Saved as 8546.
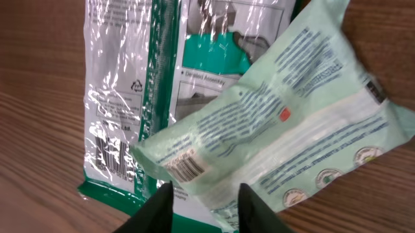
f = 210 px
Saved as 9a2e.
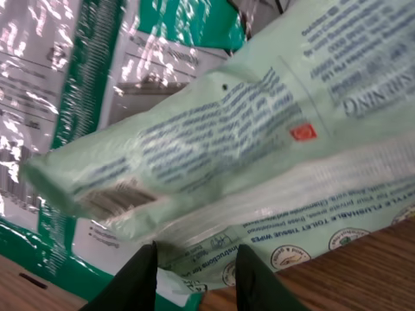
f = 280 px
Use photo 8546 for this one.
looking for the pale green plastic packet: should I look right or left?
right
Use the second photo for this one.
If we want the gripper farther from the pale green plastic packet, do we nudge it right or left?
left
